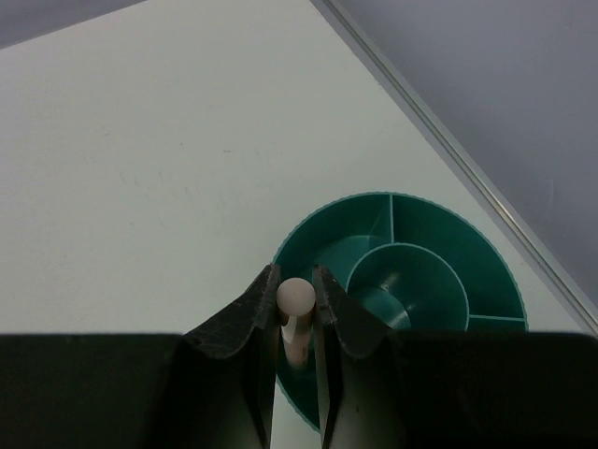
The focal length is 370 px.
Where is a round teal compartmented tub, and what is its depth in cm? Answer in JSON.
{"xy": [404, 254], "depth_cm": 20.3}
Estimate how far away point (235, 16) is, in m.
0.424
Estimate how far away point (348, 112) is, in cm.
37.4
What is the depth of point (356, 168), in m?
0.348
